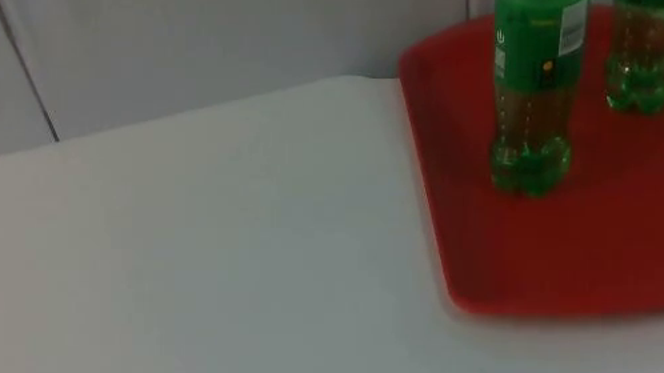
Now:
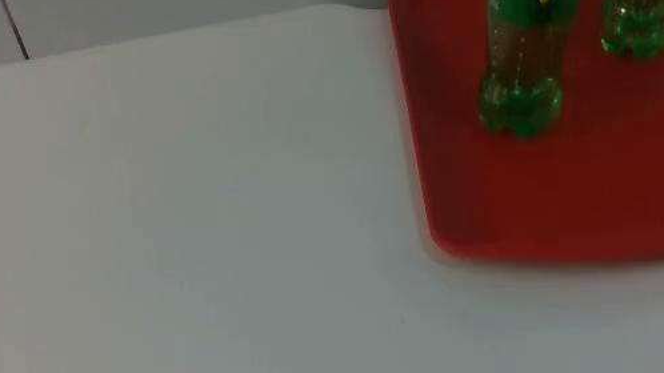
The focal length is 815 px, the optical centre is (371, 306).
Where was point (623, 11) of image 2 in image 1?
[627, 69]
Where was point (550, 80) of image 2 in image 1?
[557, 139]
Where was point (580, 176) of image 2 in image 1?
[593, 231]
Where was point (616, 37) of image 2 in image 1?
[621, 95]
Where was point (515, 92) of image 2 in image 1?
[524, 153]
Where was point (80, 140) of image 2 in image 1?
[109, 218]
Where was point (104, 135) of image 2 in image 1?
[132, 212]
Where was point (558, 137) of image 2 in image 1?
[569, 194]
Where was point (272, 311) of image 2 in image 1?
out of view
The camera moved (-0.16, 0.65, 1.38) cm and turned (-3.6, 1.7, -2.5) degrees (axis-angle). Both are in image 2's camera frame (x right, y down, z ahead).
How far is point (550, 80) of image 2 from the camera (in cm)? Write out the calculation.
Match in image 1: (557, 139)
Lens distortion: small
With the camera's turn undone = (557, 139) rotated by (3.6, -1.7, 2.5) degrees = (543, 94)
Disparity in y = 94 - 80 = 14 px
Pixels from centre = 94 - 306 = -212 px
Depth = (focal length * move down - pixels from centre * move ahead) / disparity = (815 * 0.65 - (-212) * 1.38) / 14 = (529.75 - (-292.56)) / 14 = 822.31 / 14 = 58.7 cm
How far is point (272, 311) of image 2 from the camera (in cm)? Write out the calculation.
Match in image 1: out of view, so can't triangulate
Estimated depth: about 51.6 cm
